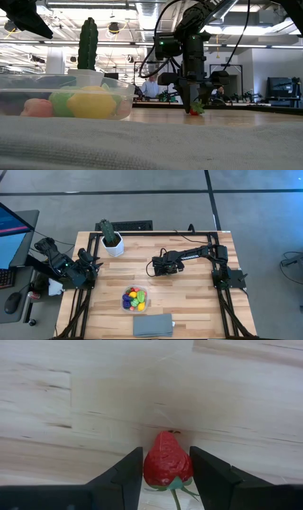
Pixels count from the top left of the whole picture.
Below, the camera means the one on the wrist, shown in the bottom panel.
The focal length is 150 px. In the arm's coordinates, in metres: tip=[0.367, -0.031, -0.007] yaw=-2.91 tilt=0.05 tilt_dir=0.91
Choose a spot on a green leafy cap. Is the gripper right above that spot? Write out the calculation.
Green leafy cap: pixel (176, 483)
Going straight down, the gripper lands at: (166, 452)
Gap right in the image: about 0.005 m
Gap up in the image: about -0.006 m
Image right, in the arm's axes = (cos(yaw), sin(yaw)) = (cos(-2.91), sin(-2.91)) = (-0.973, -0.230)
Image up, in the arm's axes = (-sin(yaw), cos(yaw)) = (0.230, -0.973)
Move = gap right * image right + gap up * image up = 0.005 * (-0.973, -0.230) + (-0.006) * (0.230, -0.973) = (-0.006, 0.005) m
New position = tip + move = (0.367, -0.031) + (-0.006, 0.005) = (0.361, -0.026) m
Length of the move = sqrt((-0.006)^2 + 0.005^2) = 0.008 m
Lined up (within 0.02 m)? 0.008 < 0.02, so yes
